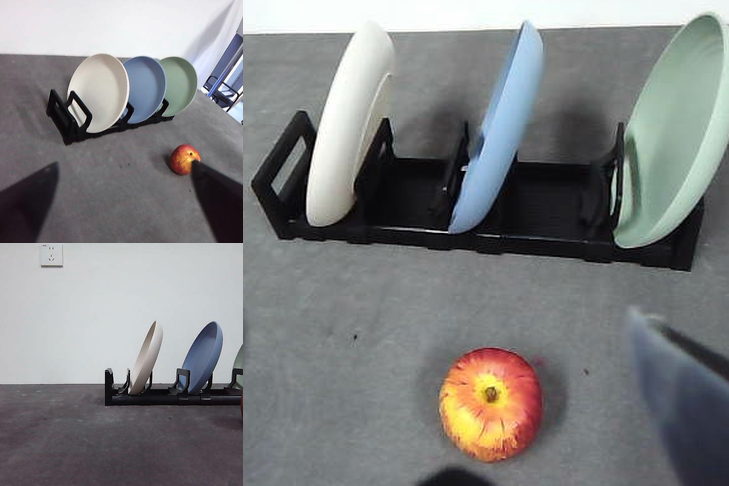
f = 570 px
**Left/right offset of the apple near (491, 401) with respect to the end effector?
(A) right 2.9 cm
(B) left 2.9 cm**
A

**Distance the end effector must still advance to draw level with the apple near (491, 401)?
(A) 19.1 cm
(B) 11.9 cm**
A

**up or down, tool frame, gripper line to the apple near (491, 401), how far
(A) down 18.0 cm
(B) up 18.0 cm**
A

